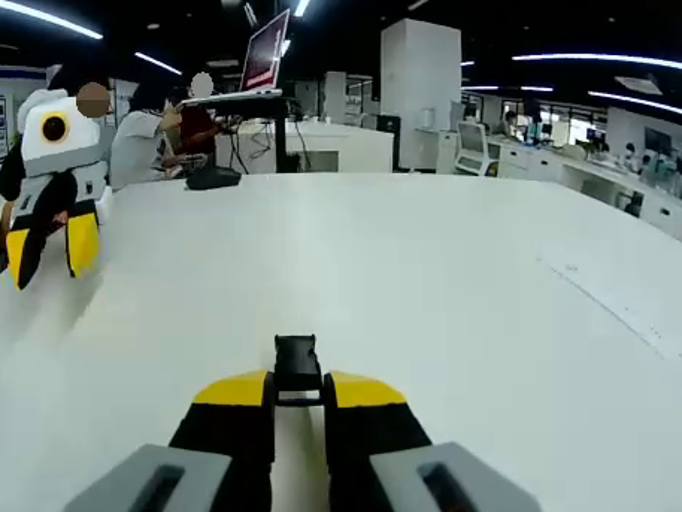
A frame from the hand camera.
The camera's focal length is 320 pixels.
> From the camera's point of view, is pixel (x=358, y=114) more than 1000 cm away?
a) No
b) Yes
a
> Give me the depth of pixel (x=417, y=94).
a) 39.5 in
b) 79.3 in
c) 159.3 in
c
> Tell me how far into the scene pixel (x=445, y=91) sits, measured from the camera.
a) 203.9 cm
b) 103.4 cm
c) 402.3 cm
c
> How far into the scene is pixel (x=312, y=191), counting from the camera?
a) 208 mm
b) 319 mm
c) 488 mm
c
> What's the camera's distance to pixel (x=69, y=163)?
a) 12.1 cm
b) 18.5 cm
b
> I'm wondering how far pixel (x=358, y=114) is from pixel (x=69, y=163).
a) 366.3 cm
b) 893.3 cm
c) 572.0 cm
c
